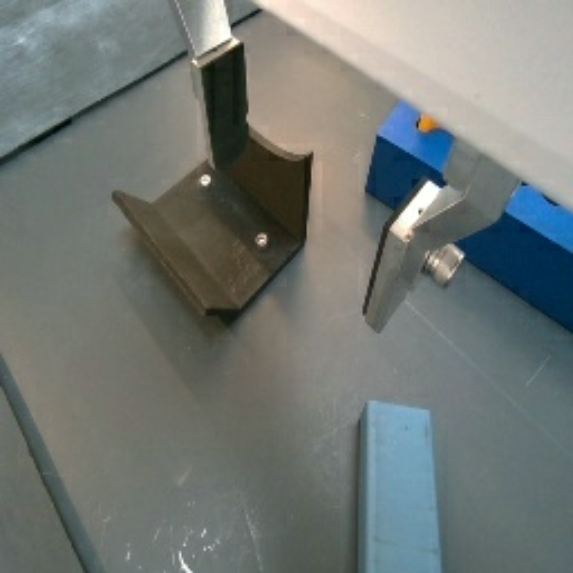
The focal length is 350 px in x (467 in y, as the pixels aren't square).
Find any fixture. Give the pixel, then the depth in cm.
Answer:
column 220, row 222, 30.5 centimetres
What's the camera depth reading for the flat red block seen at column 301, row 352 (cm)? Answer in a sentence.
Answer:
I can't see the flat red block here.
